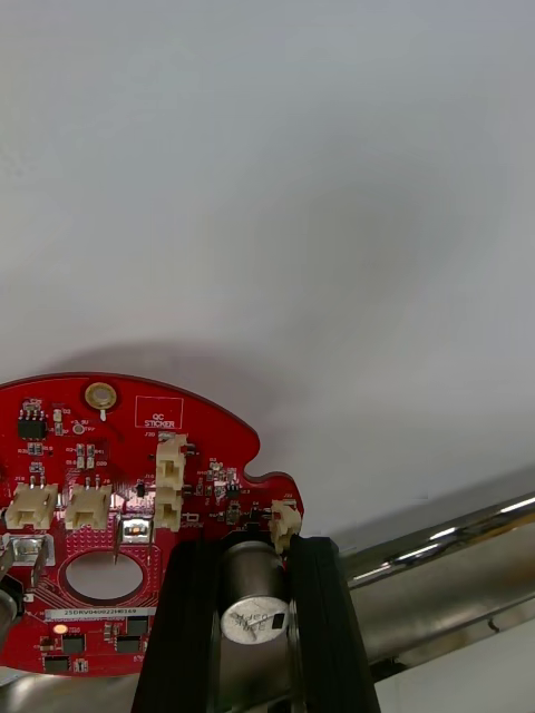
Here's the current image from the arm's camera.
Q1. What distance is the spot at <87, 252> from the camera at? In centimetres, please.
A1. Maybe 10.1 cm.

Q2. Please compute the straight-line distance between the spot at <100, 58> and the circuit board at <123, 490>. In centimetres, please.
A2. It's about 9.6 cm.

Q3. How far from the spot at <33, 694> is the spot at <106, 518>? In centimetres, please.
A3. I get 7.9 cm.

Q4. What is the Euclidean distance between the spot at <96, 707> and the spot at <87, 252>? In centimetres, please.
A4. I'd say 14.0 cm.

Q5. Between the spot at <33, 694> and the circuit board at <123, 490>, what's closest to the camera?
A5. That would be the circuit board at <123, 490>.

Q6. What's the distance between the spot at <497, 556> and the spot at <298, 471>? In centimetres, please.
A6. Somewhere around 7.8 cm.

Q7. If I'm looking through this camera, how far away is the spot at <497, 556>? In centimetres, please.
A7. The depth is 14.9 cm.

